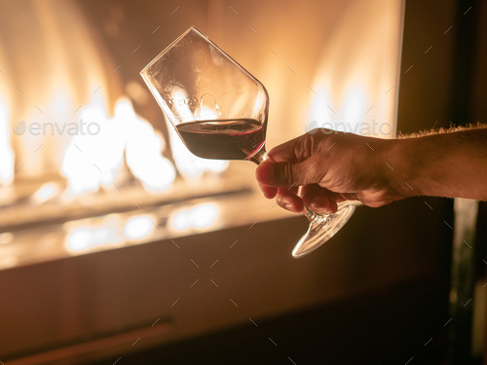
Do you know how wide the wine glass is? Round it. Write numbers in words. Three inches.
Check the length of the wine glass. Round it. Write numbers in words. Eight inches.
